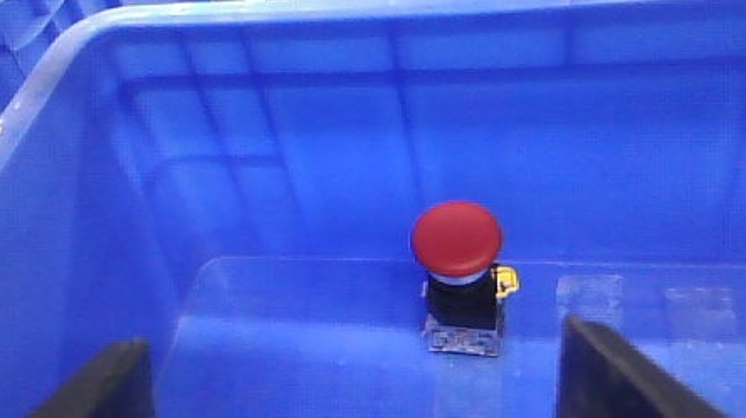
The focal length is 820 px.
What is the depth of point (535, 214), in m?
0.384
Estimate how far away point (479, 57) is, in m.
0.324
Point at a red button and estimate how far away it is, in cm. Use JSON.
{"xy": [456, 239], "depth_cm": 33.7}
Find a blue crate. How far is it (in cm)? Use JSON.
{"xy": [202, 183], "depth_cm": 40.7}
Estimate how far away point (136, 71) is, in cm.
36.0
